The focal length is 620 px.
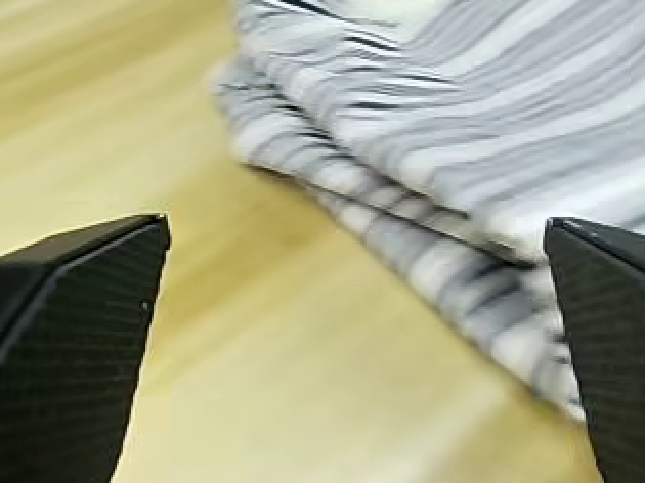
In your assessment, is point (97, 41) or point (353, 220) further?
point (97, 41)

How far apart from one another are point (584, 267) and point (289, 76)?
18.1 centimetres

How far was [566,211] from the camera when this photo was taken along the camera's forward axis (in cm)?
17.4

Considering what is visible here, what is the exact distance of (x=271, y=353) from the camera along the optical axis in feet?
0.578

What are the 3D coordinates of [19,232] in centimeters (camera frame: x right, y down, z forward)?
(-10.6, -0.4, 22.9)

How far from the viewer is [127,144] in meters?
0.255

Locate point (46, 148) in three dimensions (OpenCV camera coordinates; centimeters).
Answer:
(-11.2, -3.9, 26.2)

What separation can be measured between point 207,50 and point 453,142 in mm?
146

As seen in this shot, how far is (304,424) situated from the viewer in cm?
16.0

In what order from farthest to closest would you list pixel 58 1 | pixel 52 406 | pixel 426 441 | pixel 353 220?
1. pixel 58 1
2. pixel 353 220
3. pixel 426 441
4. pixel 52 406

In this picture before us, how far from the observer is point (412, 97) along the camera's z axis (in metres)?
0.232

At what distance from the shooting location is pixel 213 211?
219mm

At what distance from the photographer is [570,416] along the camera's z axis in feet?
0.480

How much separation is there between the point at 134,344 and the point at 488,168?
0.445 ft

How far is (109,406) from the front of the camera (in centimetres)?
8.4

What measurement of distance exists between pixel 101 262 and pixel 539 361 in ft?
0.374

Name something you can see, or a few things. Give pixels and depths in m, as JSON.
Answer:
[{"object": "folded shirt", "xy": [635, 125], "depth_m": 0.203}]

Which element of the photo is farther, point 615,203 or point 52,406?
point 615,203
